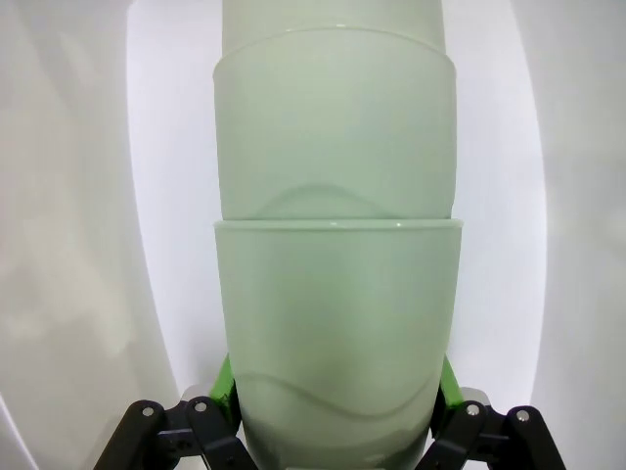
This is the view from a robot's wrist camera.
- Compute the depth of point (616, 187) in camera coordinates.
- 17.6 centimeters, roughly.
- Depth estimate for point (216, 449), please.
- 7.9 centimeters, roughly.
- What's the z-distance of point (461, 420) from the camera?
- Depth: 8.7 centimeters.
